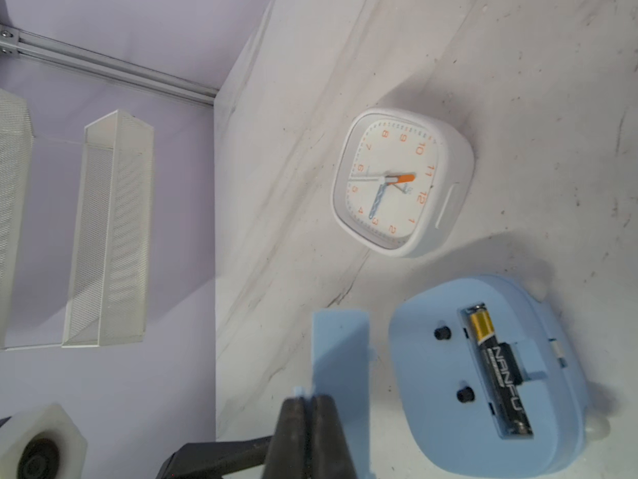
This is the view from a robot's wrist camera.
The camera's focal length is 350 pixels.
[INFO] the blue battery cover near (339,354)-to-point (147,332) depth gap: 0.514m
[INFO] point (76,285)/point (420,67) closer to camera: point (420,67)
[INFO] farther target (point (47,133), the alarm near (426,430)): point (47,133)
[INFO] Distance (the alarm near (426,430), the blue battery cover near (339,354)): 0.140m
